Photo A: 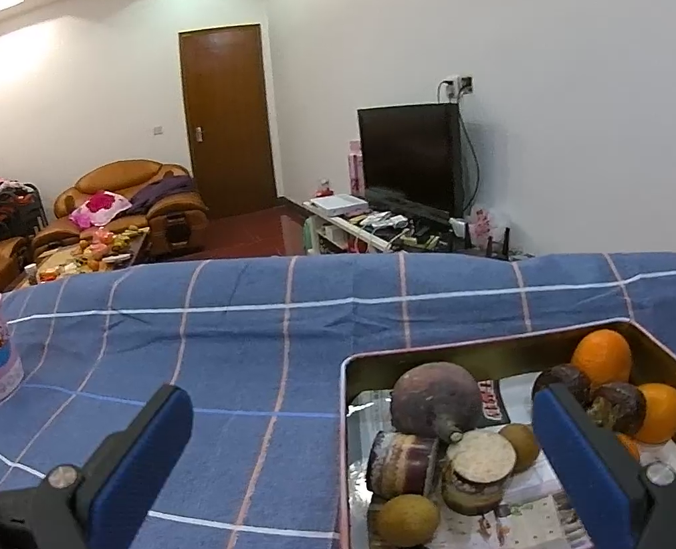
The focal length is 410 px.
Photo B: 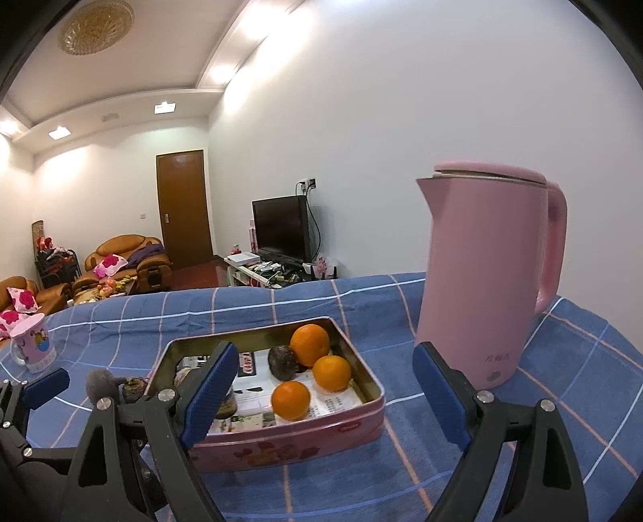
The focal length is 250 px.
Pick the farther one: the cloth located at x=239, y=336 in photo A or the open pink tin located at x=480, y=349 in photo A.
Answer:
the cloth
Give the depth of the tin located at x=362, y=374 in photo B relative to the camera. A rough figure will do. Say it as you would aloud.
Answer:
twenty-one centimetres
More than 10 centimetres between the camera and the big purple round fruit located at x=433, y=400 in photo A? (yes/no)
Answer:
yes
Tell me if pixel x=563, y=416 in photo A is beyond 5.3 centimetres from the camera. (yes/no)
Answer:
yes
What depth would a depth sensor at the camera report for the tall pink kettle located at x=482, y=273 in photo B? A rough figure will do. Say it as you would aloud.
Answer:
seventeen centimetres
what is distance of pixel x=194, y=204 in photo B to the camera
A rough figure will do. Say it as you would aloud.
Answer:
three hundred eighty-three centimetres
